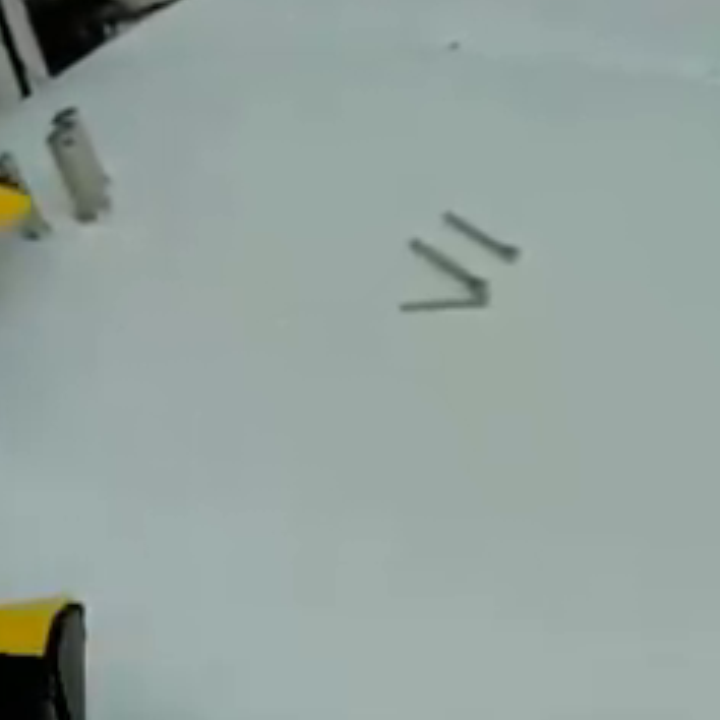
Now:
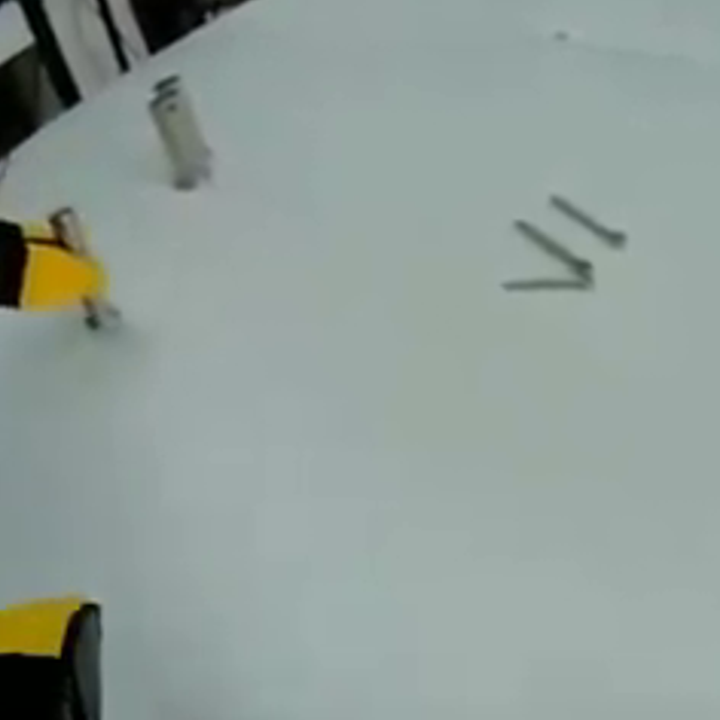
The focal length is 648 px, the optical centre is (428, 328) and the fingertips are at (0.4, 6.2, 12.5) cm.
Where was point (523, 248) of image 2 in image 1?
[418, 267]
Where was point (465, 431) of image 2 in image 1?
[373, 453]
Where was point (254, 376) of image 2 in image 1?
[162, 407]
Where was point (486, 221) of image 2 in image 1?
[384, 240]
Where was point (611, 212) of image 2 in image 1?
[505, 225]
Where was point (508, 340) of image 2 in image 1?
[414, 360]
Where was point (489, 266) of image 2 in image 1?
[388, 287]
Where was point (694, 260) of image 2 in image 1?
[596, 268]
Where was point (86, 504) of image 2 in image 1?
[14, 536]
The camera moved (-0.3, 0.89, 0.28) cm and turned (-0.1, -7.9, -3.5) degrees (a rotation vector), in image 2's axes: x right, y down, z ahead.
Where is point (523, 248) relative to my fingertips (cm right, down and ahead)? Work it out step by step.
In image 1: (418, 267)
Lens distortion: small
With the camera's turn undone = (418, 267) rotated by (0.1, 7.9, 3.5) degrees = (512, 268)
Shift in y = 268 - 248 = 20 px
Pixels from centre = 268 - 328 = -60 px
Depth = (focal length * move down - pixels from centre * move ahead) / shift = (648 * 0.89 - (-60) * 0.28) / 20 = (576.72 - (-16.8)) / 20 = 593.52 / 20 = 29.7 cm
Right of the camera = (x - centre x) * depth / focal length = (523 - 428) * 29.7 / 648 = 4.4 cm
Down from the camera = (y - centre y) * depth / focal length = (248 - 328) * 29.7 / 648 = -3.7 cm
From the fingertips = (right, down, depth) - fingertips = (4.4, -3.7, 29.7) - (0.4, 6.2, 12.5) = (4.0, -9.9, 17.2) cm
If I closed now, would that point be between the fingertips? no
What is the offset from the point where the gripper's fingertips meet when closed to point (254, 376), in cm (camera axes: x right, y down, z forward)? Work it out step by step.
In image 1: (162, 407)
Lens distortion: too large to triangulate
Depth ≈ 27.2 cm
Right of the camera ≈ -7.5 cm
Down from the camera ≈ 2.1 cm
From the fingertips = (right, down, depth) - fingertips = (-7.5, 2.1, 27.2) - (0.4, 6.2, 12.5) = (-7.9, -4.1, 14.7) cm
If I closed now, would that point be between the fingertips? no
